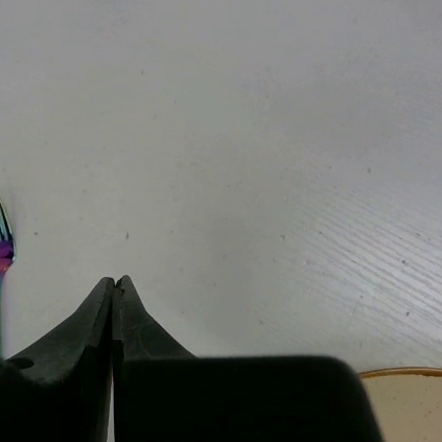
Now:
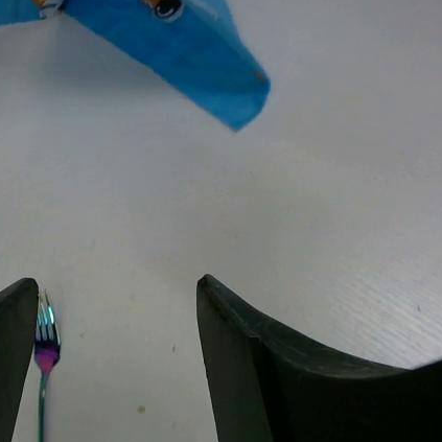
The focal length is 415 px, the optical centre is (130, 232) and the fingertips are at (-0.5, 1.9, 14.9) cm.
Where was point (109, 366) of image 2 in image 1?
[63, 261]
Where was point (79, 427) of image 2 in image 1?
[35, 322]
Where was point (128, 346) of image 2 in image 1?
[82, 239]
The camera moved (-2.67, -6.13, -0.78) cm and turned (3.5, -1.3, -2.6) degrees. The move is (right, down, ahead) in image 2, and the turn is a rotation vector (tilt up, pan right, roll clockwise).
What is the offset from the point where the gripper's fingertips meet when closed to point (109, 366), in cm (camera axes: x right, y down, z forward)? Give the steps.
Match in image 1: (63, 261)
Lens distortion: small
With the camera's turn undone = (63, 261) rotated by (-3.5, 1.3, 2.6) degrees = (70, 284)
Parallax in y = 284 - 366 = -82 px
Pixels from centre = 284 - 232 = 52 px
Depth = (focal length * move down - pixels from centre * move ahead) / parallax = (415 * (-6.13) - 52 * (-0.78)) / (-82) = (-2543.95 - (-40.56)) / (-82) = -2503.39 / (-82) = 30.5 cm
Right of the camera = (x - centre x) * depth / focal length = (109 - 130) * 30.5 / 415 = -1.5 cm
Down from the camera = (y - centre y) * depth / focal length = (366 - 232) * 30.5 / 415 = 9.8 cm
Offset = (right, down, depth) - fingertips = (-1.5, 9.8, 30.5) - (-0.5, 1.9, 14.9) = (-1.0, 7.9, 15.6) cm
Between the fingers? no
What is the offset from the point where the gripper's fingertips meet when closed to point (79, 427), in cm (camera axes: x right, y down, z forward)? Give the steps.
Match in image 1: (35, 322)
Lens distortion: small
With the camera's turn undone = (35, 322) rotated by (-3.5, 1.3, 2.6) degrees = (39, 344)
Parallax in y = 344 - 427 = -83 px
Pixels from centre = 344 - 232 = 112 px
Depth = (focal length * move down - pixels from centre * move ahead) / parallax = (415 * (-6.13) - 112 * (-0.78)) / (-83) = (-2543.95 - (-87.36)) / (-83) = -2456.59 / (-83) = 29.6 cm
Right of the camera = (x - centre x) * depth / focal length = (79 - 130) * 29.6 / 415 = -3.6 cm
Down from the camera = (y - centre y) * depth / focal length = (427 - 232) * 29.6 / 415 = 13.9 cm
Offset = (right, down, depth) - fingertips = (-3.6, 13.9, 29.6) - (-0.5, 1.9, 14.9) = (-3.1, 12.0, 14.7) cm
Between the fingers? no
